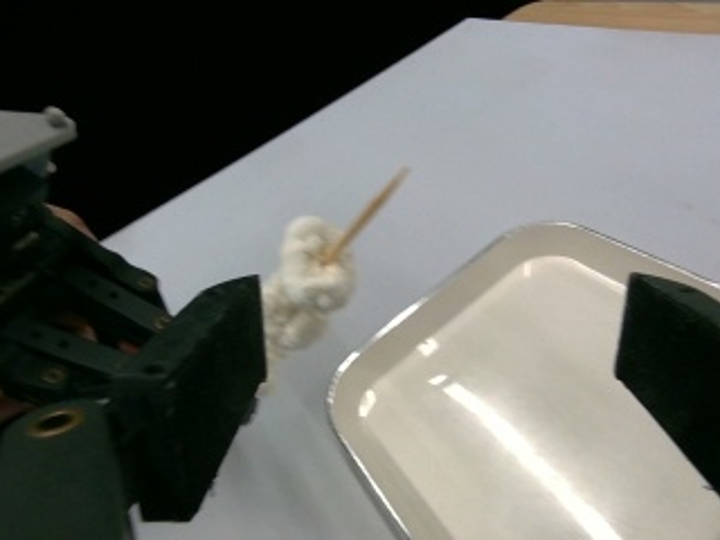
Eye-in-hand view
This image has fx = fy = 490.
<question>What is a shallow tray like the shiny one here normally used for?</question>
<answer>Holding or carrying things</answer>
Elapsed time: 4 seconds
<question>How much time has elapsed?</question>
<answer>4 seconds</answer>
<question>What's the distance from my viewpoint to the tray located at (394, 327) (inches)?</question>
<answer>9.2 inches</answer>
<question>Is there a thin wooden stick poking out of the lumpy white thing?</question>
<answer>Yes, there is</answer>
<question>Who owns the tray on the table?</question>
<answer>Can't tell from the photo</answer>
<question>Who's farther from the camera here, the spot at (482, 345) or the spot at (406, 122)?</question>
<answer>the spot at (406, 122)</answer>
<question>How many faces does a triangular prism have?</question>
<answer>Five</answer>
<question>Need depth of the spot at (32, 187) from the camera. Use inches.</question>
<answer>6.9 inches</answer>
